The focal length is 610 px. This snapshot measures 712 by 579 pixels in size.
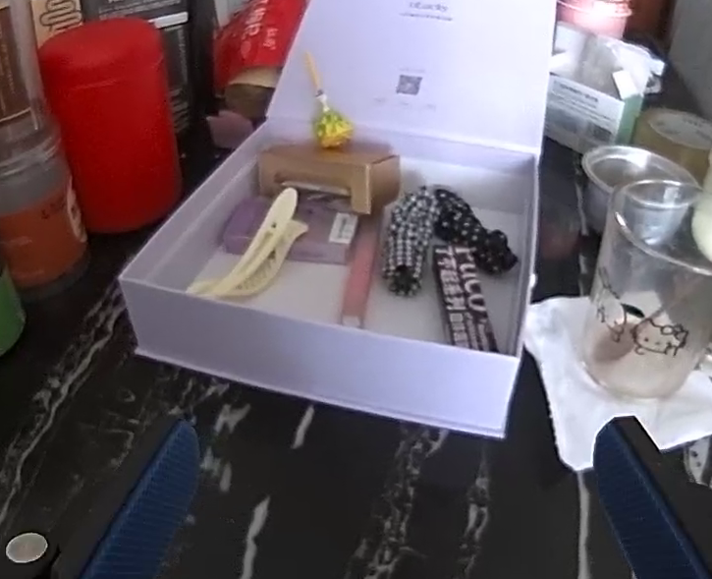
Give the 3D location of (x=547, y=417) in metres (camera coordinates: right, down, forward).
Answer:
(0.105, 0.072, 0.318)

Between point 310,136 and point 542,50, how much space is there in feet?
0.674

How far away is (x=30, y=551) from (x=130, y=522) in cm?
1.8

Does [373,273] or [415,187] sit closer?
[373,273]

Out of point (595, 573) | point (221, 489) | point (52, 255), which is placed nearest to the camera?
point (595, 573)

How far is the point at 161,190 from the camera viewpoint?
45.0 cm

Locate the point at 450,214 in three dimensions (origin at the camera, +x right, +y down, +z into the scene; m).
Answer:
(0.068, -0.054, 0.430)

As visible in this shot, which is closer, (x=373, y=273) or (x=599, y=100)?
(x=373, y=273)

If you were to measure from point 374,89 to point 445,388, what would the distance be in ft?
0.891

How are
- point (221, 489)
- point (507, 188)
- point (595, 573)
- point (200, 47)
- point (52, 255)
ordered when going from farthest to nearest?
point (200, 47)
point (507, 188)
point (52, 255)
point (221, 489)
point (595, 573)

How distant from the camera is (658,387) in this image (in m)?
0.305

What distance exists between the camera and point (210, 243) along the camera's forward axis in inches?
16.47

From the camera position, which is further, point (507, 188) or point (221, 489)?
point (507, 188)

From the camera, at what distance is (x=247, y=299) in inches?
15.35

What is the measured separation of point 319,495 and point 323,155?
253 millimetres

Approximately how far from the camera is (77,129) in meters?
0.384

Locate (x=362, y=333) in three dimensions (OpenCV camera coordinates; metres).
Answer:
(0.003, 0.021, 0.289)

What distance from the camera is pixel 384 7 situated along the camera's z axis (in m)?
0.493

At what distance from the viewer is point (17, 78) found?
322 millimetres

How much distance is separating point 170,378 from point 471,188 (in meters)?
0.269

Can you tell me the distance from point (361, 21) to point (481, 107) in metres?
0.138

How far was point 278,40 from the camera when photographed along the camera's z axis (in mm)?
506

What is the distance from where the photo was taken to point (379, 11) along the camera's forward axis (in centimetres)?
49.2
